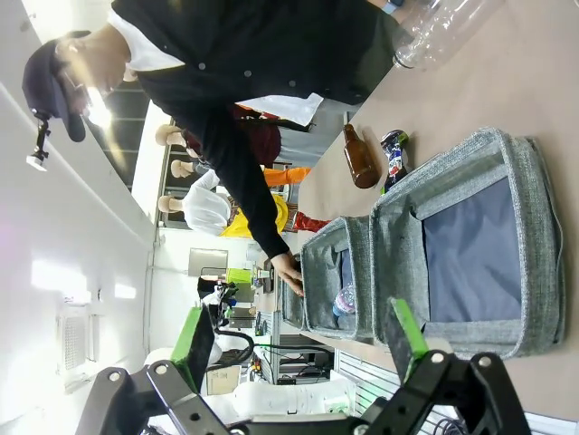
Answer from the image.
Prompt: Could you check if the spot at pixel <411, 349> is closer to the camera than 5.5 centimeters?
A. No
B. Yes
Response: A.

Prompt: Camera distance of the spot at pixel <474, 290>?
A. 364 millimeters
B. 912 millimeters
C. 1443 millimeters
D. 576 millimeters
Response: A.

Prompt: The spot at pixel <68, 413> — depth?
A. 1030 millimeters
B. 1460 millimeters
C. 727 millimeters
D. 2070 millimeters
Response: D.

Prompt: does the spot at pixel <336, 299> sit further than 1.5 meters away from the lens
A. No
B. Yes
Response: A.

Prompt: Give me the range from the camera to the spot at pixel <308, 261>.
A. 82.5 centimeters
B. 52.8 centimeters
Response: A.

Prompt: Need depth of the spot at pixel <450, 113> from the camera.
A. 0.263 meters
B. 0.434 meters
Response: B.

